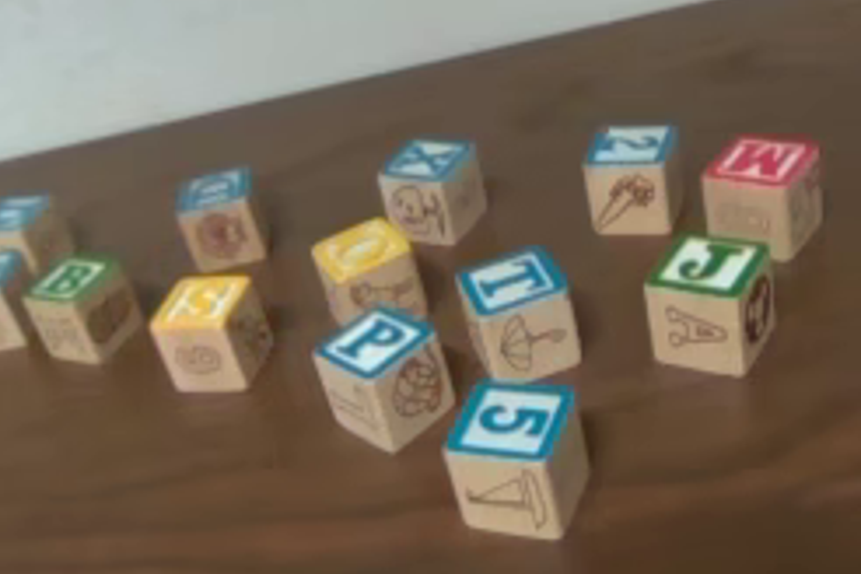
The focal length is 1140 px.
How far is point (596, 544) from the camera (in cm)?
30.8
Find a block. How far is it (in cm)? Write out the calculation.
Position in the image: (519, 439)
Edges: (516, 386), (516, 533)
Span in the image = 533 − 386 = 147 px
Actual span ≈ 4.0 cm
Depth = focal length × actual span ÷ span in the image = 1140 × 4.0 ÷ 147 = 31.0 cm
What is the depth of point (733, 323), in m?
0.34
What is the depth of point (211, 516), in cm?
35.5
